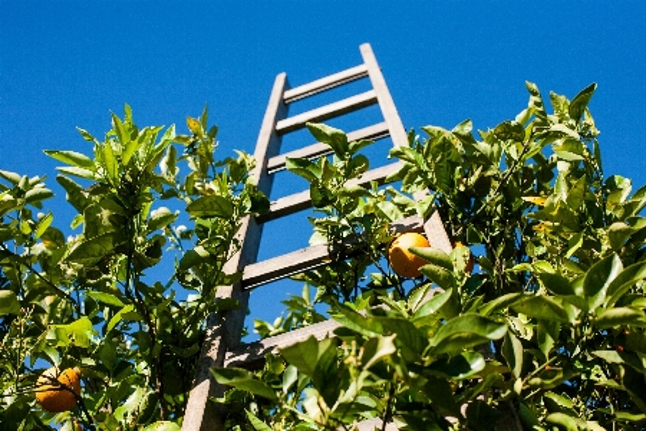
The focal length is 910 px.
will need to grip the orange fruit near column 56, row 391, how wide is it
Answer:
Approx. 7 cm.
Length of the green leaf near column 465, row 334 (longest side)?
Answer:
Approx. 9 cm.
For this image, determine the depth of the ladder rung near column 306, row 257.
Answer:
Approx. 167 cm.
